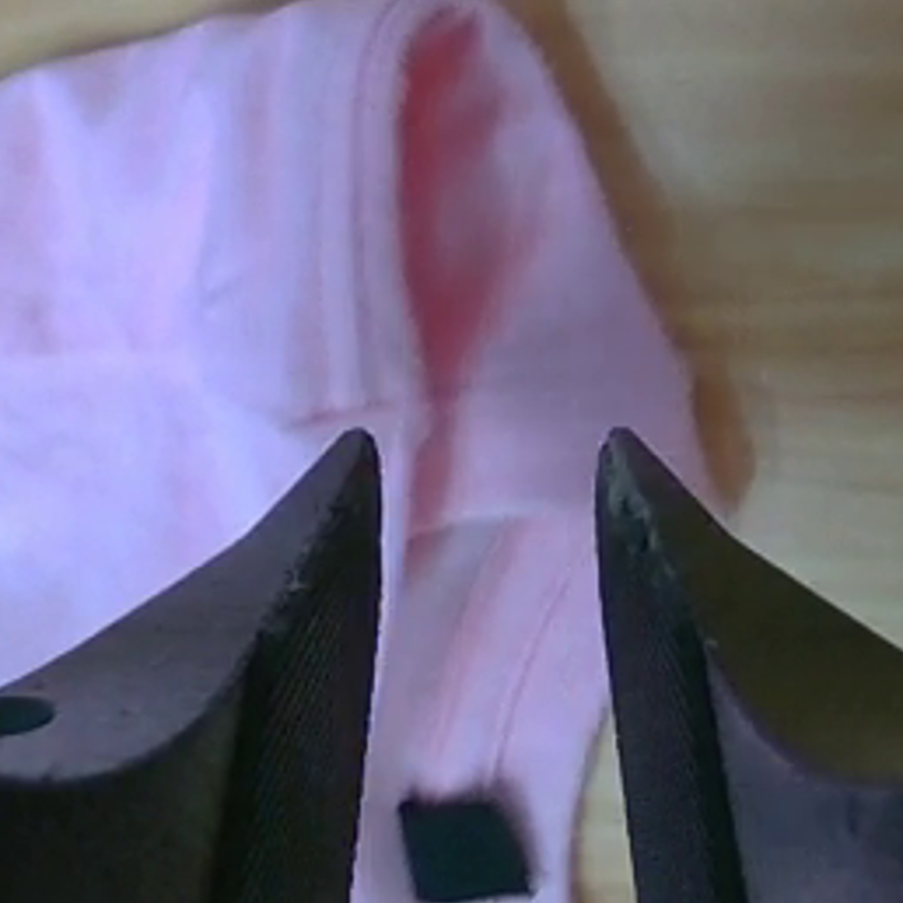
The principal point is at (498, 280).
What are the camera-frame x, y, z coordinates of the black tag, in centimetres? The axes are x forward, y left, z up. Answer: [18.8, 0.5, -8.0]
